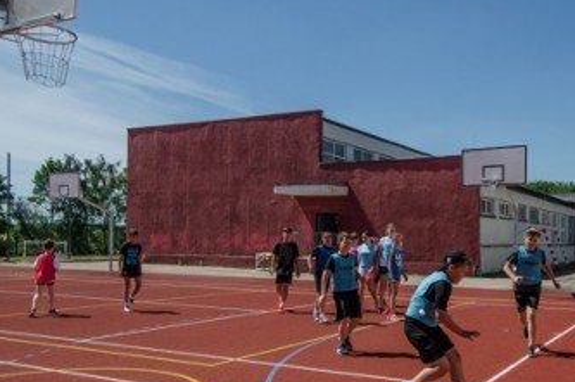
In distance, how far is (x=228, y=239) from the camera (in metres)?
36.4

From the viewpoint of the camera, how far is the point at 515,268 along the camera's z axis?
1029 centimetres

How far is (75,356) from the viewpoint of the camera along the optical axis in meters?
10.4

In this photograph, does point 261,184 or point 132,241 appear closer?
point 132,241

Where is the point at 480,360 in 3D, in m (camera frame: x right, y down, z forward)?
(3.19, 2.79, 9.62)

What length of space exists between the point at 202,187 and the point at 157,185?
3.65m

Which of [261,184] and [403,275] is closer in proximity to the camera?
[403,275]

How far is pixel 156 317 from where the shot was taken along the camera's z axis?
50.5 ft

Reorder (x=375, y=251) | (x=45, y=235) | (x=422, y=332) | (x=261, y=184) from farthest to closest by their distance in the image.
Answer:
(x=45, y=235) → (x=261, y=184) → (x=375, y=251) → (x=422, y=332)

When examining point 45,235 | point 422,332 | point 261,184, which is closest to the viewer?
point 422,332

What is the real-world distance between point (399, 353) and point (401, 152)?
113 ft

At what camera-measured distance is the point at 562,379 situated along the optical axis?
8.20 metres

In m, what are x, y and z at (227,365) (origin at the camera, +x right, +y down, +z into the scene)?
(-0.93, 2.74, 9.53)

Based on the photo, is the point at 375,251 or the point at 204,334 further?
the point at 375,251

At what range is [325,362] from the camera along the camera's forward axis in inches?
380

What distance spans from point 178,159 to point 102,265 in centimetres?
1134

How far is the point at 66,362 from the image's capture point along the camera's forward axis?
32.8 feet

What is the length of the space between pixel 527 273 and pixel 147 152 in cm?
3336

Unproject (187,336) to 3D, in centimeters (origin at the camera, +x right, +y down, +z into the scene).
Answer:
(-199, 295, 1245)

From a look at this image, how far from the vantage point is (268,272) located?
1299 inches

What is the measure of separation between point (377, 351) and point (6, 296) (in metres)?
15.3

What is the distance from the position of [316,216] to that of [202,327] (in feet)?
64.4

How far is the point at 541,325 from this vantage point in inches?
527
